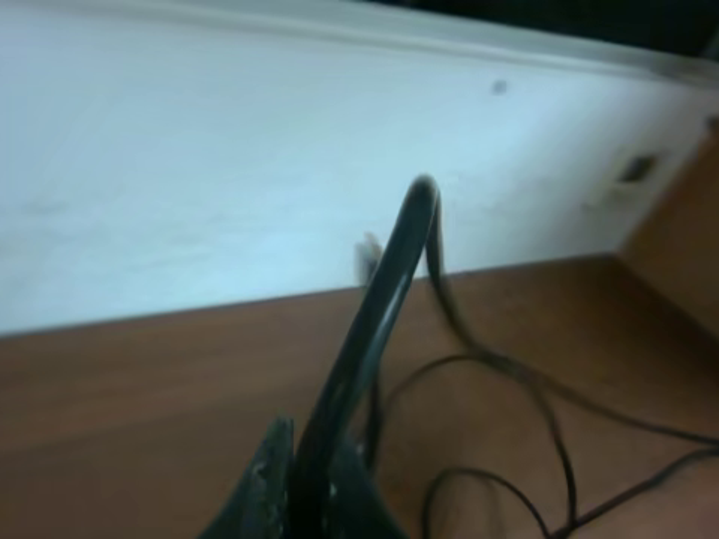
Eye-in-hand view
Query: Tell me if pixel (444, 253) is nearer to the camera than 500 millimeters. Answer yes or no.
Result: no
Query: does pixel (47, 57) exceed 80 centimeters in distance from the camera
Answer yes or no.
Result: no
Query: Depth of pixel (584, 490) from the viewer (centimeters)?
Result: 60.9 centimeters.
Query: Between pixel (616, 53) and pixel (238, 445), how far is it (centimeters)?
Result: Approximately 75.1 centimeters.
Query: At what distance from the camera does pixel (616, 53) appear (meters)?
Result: Approximately 0.744 meters.
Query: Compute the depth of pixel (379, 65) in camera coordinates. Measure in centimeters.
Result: I'd estimate 53.0 centimeters.
